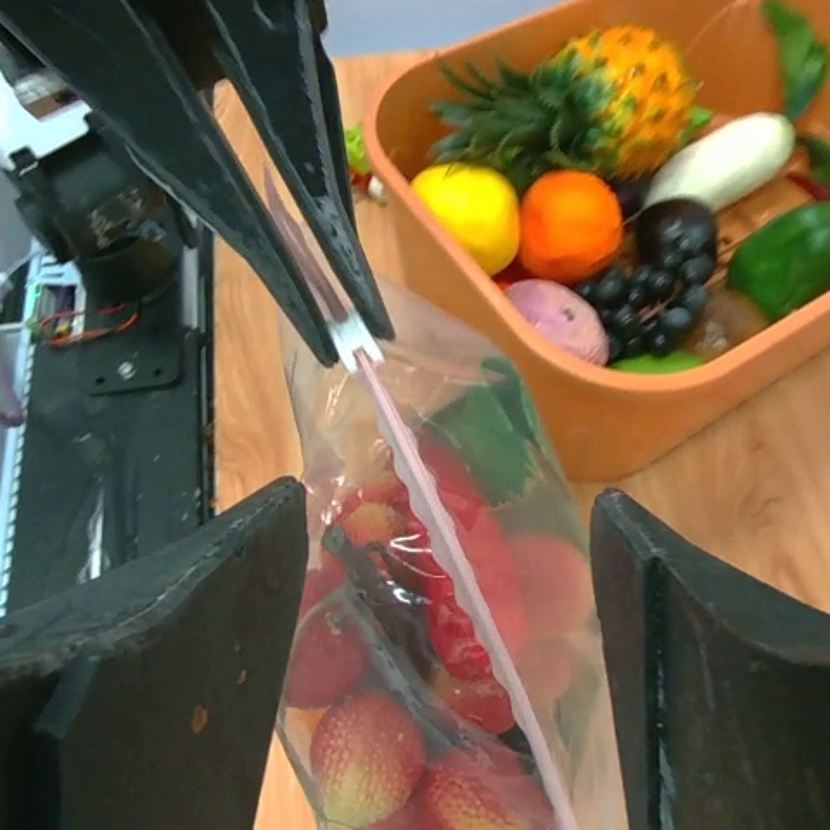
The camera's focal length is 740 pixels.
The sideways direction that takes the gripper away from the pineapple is left.
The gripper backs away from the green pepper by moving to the left.
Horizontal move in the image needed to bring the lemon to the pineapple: right.
